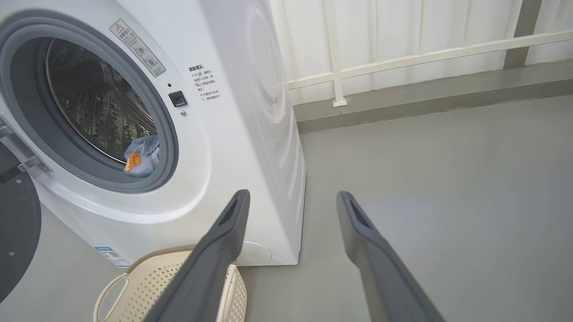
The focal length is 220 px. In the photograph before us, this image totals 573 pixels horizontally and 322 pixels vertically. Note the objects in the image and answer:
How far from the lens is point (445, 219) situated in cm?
50.9

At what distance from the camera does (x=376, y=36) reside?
0.914 m

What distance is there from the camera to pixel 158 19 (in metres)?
0.249

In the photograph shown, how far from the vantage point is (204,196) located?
40.4 centimetres

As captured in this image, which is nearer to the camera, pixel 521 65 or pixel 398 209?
pixel 398 209

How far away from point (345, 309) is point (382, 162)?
491 mm

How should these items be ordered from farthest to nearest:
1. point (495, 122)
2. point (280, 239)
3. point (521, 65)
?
point (521, 65), point (495, 122), point (280, 239)

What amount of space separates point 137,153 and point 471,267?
0.724 m

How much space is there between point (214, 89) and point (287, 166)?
0.275m

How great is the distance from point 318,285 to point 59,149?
601mm

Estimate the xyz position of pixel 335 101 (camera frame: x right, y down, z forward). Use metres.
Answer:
(0.229, -0.273, 1.018)

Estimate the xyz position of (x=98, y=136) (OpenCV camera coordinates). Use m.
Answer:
(-0.457, -0.057, 0.512)

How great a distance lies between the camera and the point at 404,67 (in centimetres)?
101.3

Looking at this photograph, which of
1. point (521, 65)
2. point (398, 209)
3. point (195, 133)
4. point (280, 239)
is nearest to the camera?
point (195, 133)

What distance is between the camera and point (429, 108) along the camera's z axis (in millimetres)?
902

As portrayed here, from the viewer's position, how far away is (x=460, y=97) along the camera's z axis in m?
0.867

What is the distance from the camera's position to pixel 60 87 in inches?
16.68

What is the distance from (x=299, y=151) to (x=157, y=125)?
0.431 meters

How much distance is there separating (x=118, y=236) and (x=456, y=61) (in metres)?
1.429

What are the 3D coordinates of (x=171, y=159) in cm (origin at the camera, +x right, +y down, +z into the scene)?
(-20.6, -0.1, 38.6)

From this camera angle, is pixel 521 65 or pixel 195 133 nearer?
pixel 195 133

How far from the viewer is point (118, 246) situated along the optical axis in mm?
556

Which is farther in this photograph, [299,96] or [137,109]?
[299,96]
